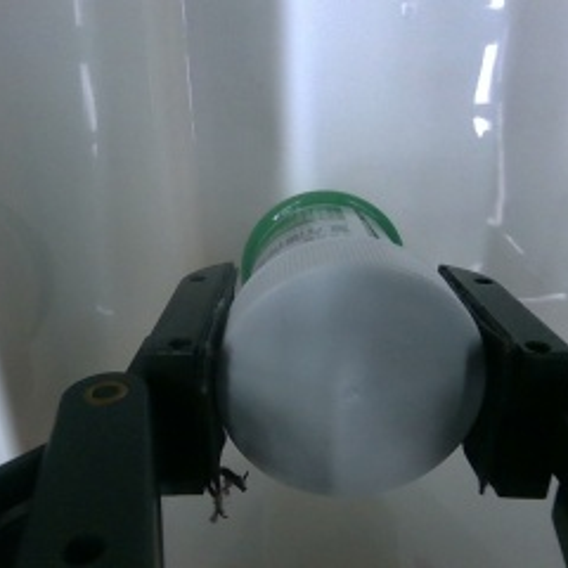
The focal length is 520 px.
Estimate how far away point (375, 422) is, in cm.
7.8
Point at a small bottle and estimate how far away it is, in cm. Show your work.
Pixel: (351, 372)
Edges: (230, 319), (484, 379)
Size in the image = sqrt((484 - 230)^2 + (379 - 319)^2) = 261 px
Physical size: about 3.9 cm
Distance from the camera = focal length * physical size / size in the image = 520 * 3.9 / 261 = 7.8 cm
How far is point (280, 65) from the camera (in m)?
0.172
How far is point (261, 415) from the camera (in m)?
0.079
